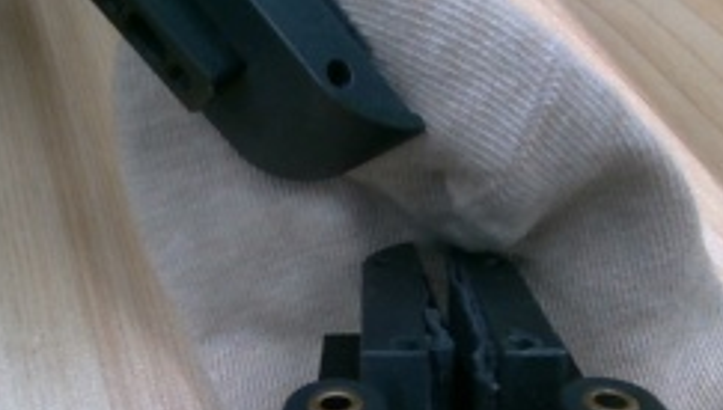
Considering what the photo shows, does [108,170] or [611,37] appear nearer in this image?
[108,170]

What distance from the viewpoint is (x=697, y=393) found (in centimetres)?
8.8

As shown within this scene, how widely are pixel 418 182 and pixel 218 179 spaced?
0.031 m

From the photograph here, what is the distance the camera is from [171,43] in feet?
0.230

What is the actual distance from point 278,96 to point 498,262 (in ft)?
0.113

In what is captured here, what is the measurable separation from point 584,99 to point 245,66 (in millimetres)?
37

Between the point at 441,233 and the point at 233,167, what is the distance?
31 millimetres

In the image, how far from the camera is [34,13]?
0.161 meters

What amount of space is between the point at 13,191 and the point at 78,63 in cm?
3.6

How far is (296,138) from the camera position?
74 mm

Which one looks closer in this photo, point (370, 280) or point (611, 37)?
point (370, 280)

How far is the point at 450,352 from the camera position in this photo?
0.237 ft

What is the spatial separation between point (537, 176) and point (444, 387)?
0.085ft

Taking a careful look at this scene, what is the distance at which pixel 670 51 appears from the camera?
0.156 m

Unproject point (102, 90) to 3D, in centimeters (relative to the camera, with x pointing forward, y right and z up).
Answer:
(14.7, -5.7, 2.5)

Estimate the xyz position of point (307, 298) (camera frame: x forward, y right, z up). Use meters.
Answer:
(0.095, -0.008, -0.014)

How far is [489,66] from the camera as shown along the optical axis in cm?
7.4

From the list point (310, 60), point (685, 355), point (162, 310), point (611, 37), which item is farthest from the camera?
point (611, 37)

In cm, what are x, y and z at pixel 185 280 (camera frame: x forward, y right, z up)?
(9.9, -2.7, -1.2)

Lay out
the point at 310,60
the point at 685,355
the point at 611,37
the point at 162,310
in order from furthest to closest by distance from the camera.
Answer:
the point at 611,37 → the point at 162,310 → the point at 685,355 → the point at 310,60

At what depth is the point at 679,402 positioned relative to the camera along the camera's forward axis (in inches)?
3.50

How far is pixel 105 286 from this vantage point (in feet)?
0.392
